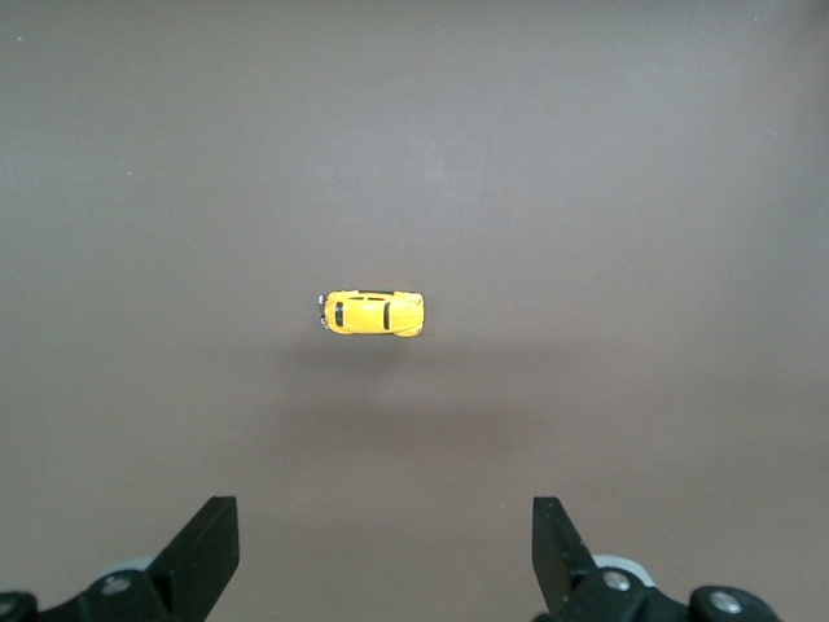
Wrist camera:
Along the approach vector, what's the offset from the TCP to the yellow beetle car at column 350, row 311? 36.4 centimeters.
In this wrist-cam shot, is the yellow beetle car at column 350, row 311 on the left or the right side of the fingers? Left.
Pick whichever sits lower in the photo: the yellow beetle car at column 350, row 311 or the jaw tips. The jaw tips.
